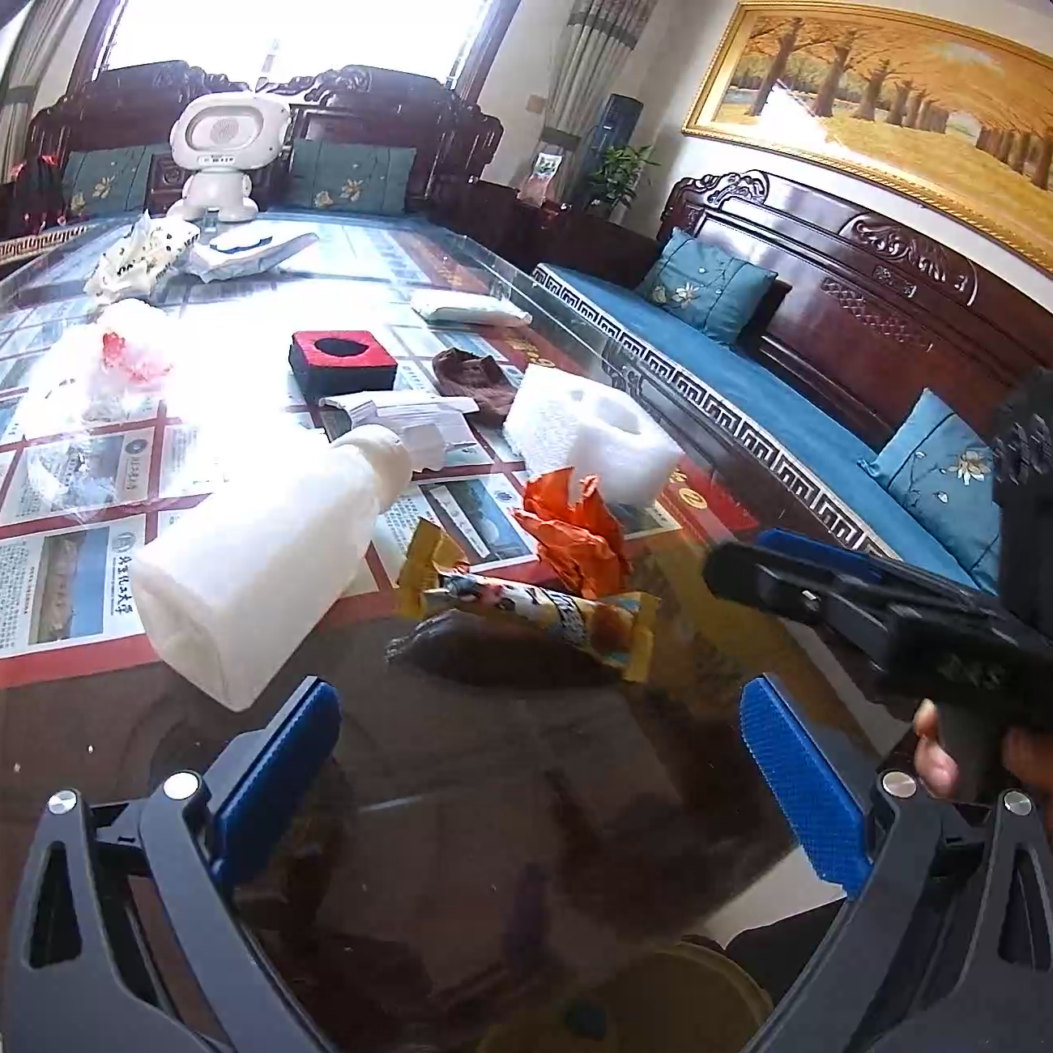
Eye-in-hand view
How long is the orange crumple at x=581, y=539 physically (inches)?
roughly 2.4 in
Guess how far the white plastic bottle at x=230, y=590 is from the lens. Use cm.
roughly 12.1 cm
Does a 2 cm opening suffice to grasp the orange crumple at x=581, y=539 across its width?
nope
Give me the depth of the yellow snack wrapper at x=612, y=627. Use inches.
roughly 7.9 in
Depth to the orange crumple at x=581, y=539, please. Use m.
roughly 0.212 m
